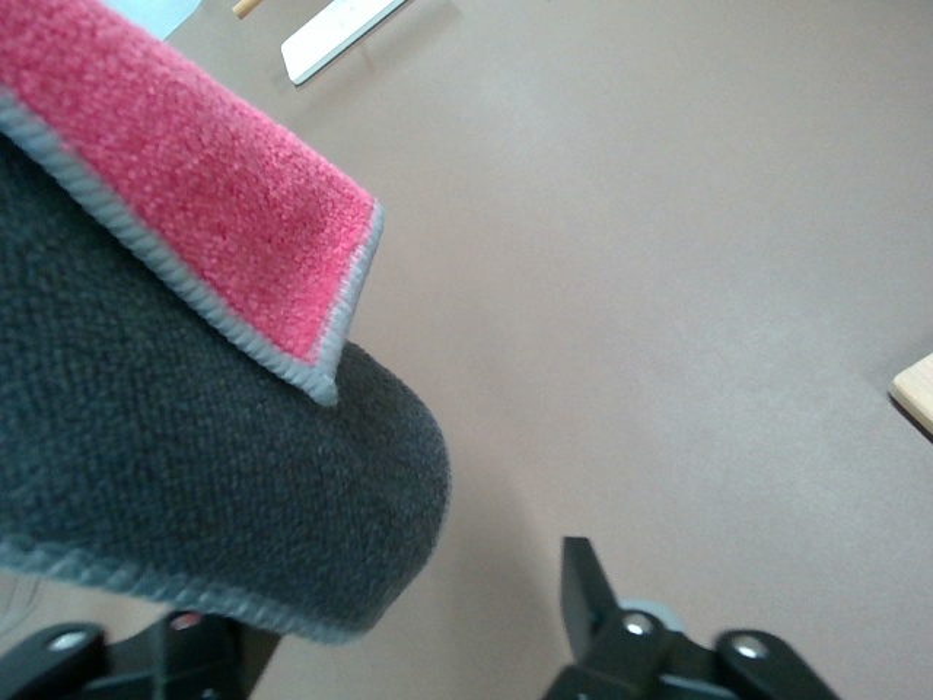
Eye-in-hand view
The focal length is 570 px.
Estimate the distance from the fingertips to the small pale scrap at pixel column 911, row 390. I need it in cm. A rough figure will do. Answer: approx. 28 cm
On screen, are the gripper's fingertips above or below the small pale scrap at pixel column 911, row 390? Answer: below
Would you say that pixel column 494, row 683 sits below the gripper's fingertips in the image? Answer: yes
